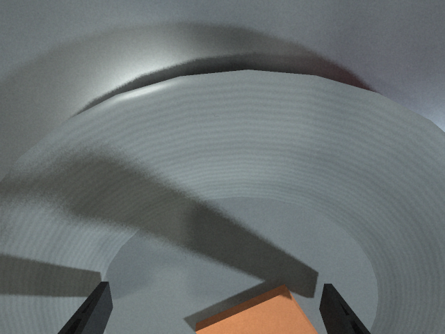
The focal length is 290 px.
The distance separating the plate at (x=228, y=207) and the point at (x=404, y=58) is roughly 9.2 centimetres.
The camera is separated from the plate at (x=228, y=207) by 13.1 centimetres.
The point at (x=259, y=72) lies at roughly 9.5 centimetres from the camera.
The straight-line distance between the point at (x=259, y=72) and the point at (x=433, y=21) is 7.0 centimetres.
